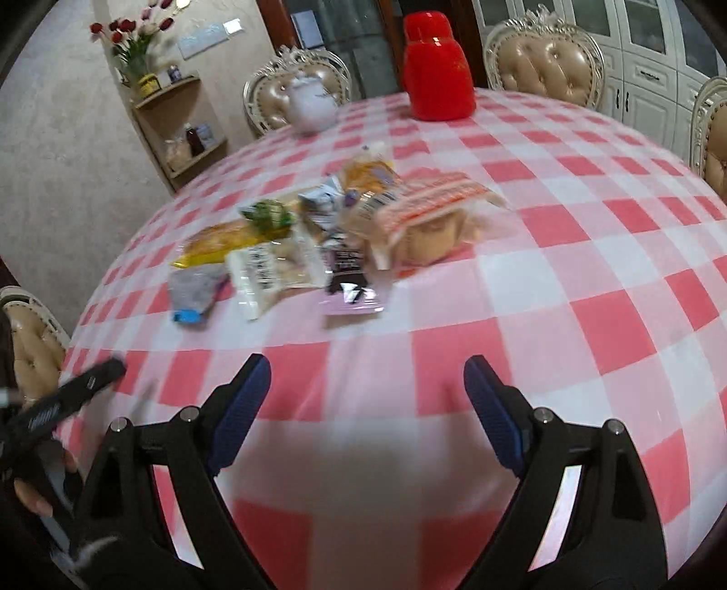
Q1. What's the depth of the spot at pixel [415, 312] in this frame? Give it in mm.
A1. 178

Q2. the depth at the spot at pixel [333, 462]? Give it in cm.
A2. 12.3

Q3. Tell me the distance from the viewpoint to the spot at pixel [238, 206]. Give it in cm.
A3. 40.3

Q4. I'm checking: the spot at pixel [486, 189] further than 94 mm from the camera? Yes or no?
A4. yes

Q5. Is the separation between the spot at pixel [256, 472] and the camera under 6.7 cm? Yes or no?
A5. no

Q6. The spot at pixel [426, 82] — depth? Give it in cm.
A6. 40.3

